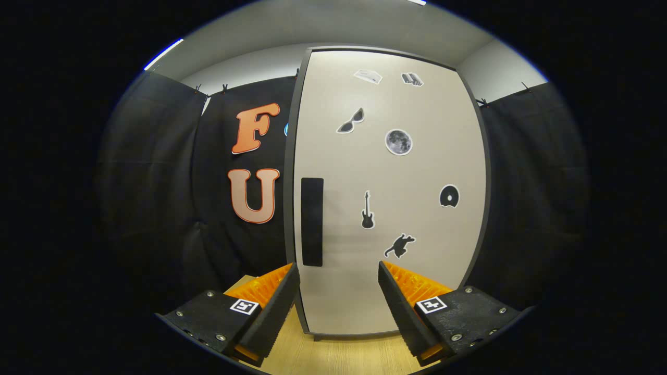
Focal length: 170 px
### depth of the point at 238,85
A rough figure will do. Spell it out.
Seventy-five centimetres

### Give me the depth of the point at 351,116. A rough figure will do. Spell it out.
Twenty-two centimetres

### in the picture how much farther away the point at 255,226 is than the point at 361,170
A rough figure will do. Spell it out.
Fifty-five centimetres

### If I'm looking through this camera, how far away is the point at 446,263? A rough figure will do. Spell it out.
Twenty-three centimetres

